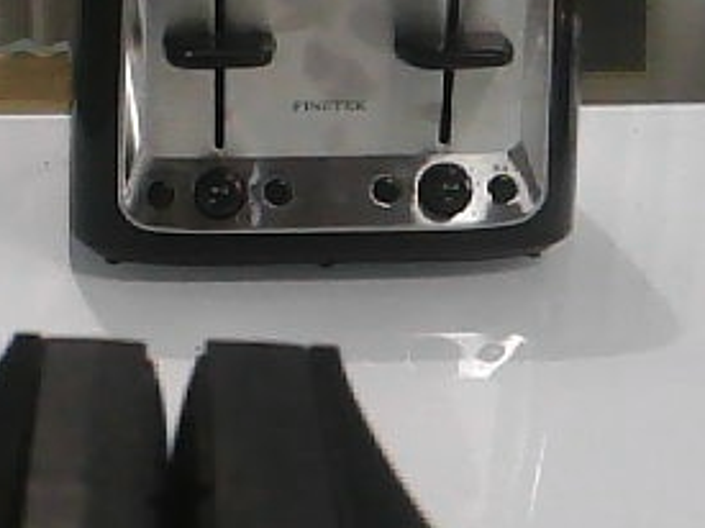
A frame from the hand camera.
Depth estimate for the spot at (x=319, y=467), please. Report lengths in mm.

98 mm

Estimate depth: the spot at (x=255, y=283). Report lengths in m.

0.652 m

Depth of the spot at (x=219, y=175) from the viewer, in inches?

24.9 in

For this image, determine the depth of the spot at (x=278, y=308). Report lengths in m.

0.625 m

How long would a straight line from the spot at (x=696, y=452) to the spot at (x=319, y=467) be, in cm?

45.3 cm

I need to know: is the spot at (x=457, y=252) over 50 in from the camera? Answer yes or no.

no

